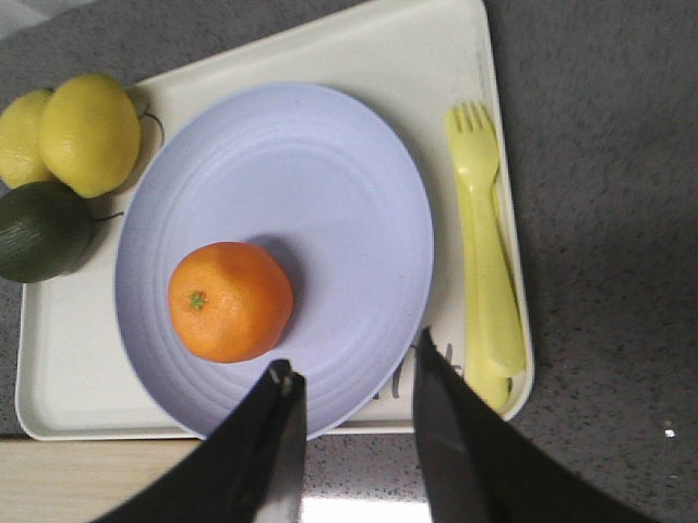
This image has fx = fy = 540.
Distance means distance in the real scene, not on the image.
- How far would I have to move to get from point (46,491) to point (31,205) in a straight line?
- Approximately 7.9 inches
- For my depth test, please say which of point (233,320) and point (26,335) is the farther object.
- Point (26,335)
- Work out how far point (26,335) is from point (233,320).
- Approximately 9.0 inches
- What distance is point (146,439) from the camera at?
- Approximately 14.2 inches
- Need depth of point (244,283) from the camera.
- Approximately 11.5 inches
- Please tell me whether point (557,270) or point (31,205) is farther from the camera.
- Point (31,205)
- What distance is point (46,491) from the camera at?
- Approximately 14.9 inches
